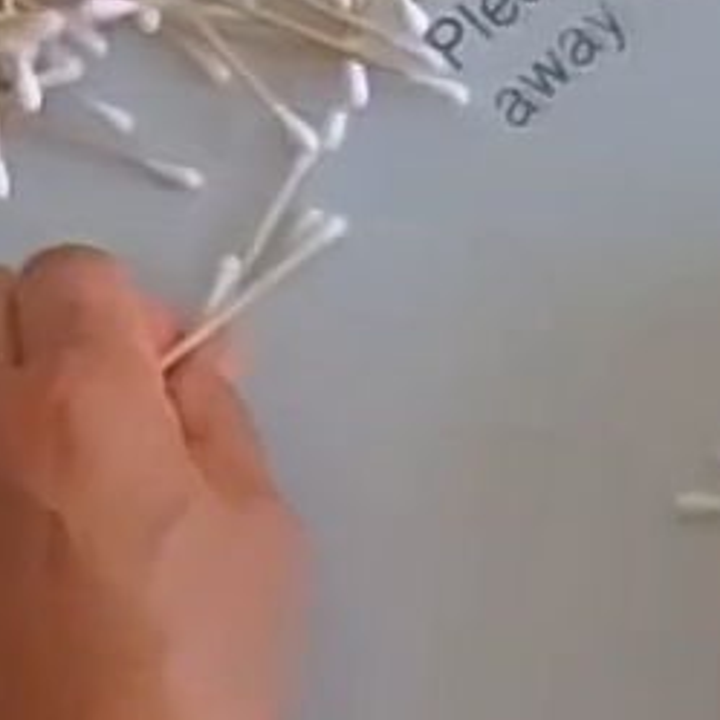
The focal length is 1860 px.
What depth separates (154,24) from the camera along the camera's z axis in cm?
40.0

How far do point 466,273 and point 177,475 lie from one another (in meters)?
0.092

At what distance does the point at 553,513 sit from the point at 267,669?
0.080 metres

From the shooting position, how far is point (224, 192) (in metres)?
0.399

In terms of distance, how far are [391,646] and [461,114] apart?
11.3 centimetres

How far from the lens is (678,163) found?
0.396 m

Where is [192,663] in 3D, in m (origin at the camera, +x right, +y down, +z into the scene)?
(-0.029, 0.052, 0.322)

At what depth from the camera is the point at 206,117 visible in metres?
0.404

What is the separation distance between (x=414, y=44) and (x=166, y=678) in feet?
0.490

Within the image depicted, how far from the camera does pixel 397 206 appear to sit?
0.395 metres

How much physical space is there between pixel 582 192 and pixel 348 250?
52 mm

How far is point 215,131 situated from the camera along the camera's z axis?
1.322ft

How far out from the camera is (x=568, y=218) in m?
0.395

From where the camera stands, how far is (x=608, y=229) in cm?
39.5

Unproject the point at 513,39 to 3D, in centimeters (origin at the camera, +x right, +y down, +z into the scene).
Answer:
(3.3, -7.0, 40.1)

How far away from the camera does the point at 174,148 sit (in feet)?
1.321

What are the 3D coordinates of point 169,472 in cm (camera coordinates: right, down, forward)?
(-3.3, 2.0, 32.9)

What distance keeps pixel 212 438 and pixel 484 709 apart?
79mm
